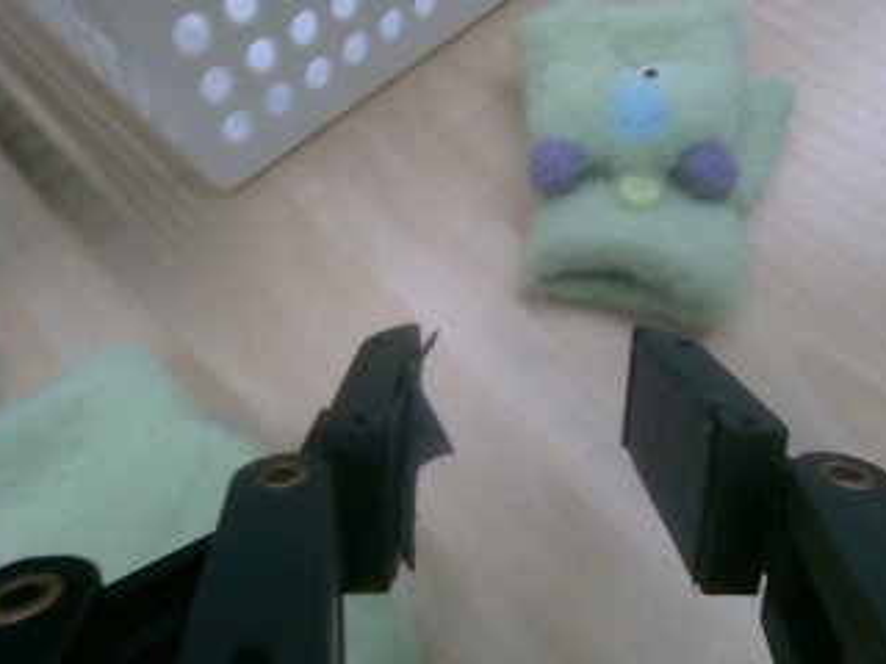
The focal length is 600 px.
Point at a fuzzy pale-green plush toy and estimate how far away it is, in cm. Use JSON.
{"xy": [654, 128], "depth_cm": 16.5}
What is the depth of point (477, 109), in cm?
20.4
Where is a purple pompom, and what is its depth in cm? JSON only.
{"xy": [557, 167], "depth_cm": 16.5}
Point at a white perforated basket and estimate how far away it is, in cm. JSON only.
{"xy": [236, 73], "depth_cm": 16.2}
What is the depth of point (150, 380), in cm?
15.9
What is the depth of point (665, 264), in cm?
15.3
